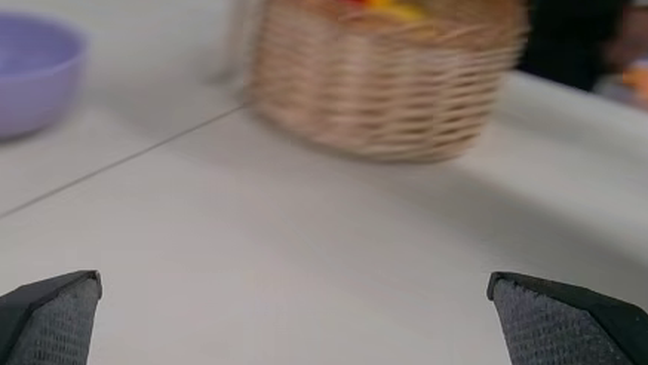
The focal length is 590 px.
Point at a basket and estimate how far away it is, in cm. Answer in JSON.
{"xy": [386, 70], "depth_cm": 37.3}
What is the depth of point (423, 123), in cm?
39.7
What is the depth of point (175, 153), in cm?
38.9
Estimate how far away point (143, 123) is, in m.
0.42
